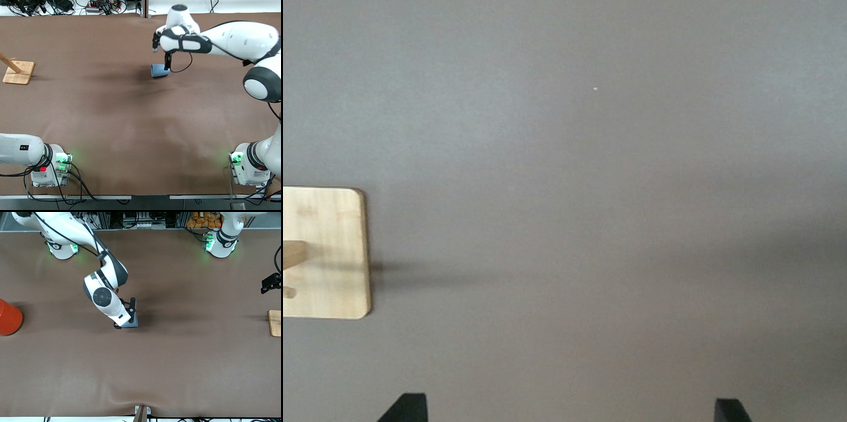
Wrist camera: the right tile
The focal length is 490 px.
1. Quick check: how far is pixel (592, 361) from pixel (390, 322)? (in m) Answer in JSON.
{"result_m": 0.26}
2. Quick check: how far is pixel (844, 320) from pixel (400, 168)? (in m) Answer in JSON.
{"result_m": 0.58}
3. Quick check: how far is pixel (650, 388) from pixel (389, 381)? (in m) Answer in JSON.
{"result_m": 0.34}
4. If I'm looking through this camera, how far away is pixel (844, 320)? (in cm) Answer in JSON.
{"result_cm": 59}
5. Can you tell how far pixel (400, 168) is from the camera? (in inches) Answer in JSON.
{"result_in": 23}
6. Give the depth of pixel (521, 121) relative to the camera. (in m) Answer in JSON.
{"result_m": 0.57}
